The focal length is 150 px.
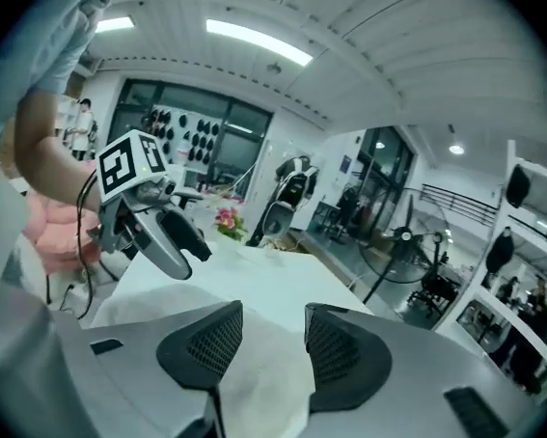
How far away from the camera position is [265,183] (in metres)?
2.739

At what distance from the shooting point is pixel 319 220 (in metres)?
3.733

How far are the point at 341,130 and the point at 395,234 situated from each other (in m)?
2.662

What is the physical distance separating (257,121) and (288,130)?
762mm

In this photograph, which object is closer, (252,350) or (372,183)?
(252,350)

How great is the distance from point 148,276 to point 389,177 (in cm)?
638.7

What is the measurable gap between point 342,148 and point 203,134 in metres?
3.307

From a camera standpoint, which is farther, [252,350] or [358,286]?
[358,286]

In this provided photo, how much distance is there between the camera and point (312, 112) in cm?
285.1

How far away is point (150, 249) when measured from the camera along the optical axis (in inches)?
5.07

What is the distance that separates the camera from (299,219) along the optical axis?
3149 mm

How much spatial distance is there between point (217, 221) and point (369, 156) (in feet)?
16.649

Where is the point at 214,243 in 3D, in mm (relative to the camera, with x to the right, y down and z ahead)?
(-210, 86, 493)

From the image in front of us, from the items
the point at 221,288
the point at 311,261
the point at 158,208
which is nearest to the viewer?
the point at 158,208

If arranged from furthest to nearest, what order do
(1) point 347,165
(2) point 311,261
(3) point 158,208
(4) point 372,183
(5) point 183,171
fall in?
1. (4) point 372,183
2. (1) point 347,165
3. (5) point 183,171
4. (2) point 311,261
5. (3) point 158,208

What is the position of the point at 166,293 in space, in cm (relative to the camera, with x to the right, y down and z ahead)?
(-21.9, 14.8, 23.4)

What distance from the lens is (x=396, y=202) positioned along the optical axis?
4.805m

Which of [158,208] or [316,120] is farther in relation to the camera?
[316,120]

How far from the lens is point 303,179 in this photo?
5.495 feet

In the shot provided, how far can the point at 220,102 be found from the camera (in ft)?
8.756

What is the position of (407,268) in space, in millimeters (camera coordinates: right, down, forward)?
(1106, 383, 901)

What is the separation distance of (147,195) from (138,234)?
53mm

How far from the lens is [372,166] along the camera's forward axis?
161.32 inches
